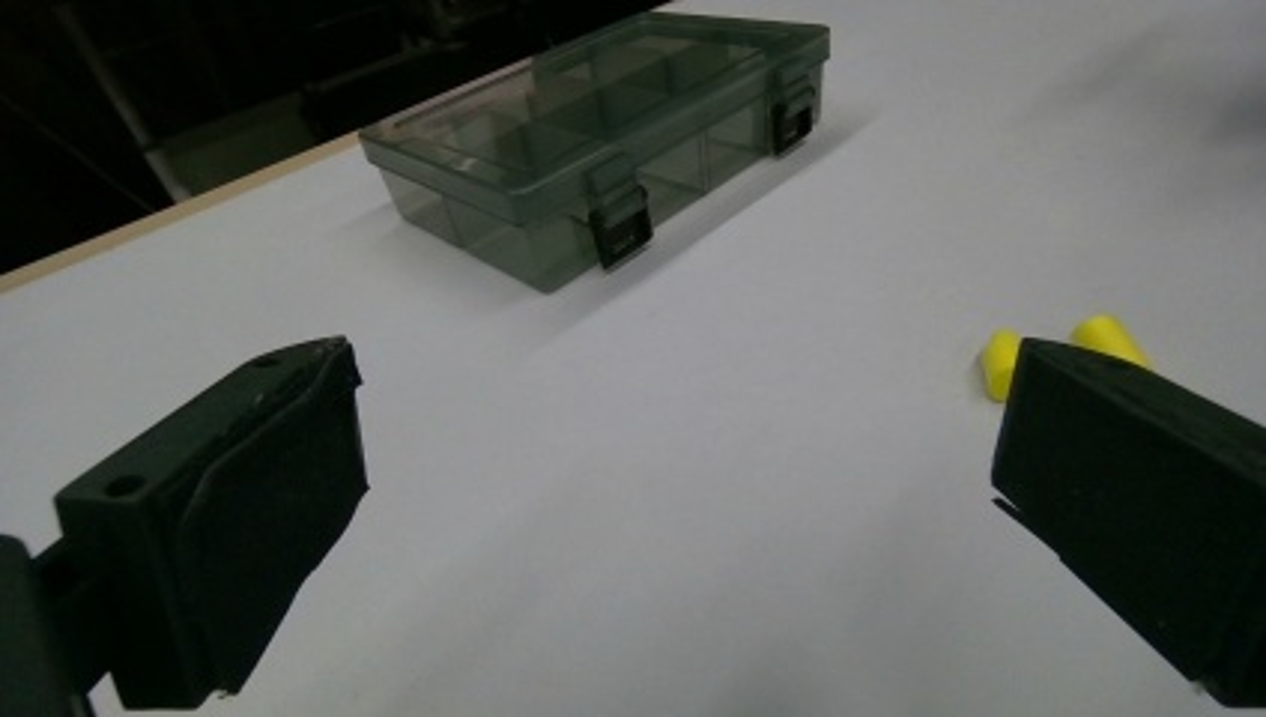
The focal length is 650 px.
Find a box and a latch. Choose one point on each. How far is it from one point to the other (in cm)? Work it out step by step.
Box: pixel (574, 180), depth ≈ 24.0 cm
Latch: pixel (622, 231), depth ≈ 26.2 cm
Offset in the image plane ≈ 2.3 cm
Depth offset = 26.2 - 24.0 = 2.2 cm
Straight-line distance = √(offset in the image plane² + depth offset²) = √(2.3² + 2.2²) = 3.2 cm
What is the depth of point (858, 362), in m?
0.204
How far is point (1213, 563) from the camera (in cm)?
6.3
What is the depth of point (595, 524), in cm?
17.2
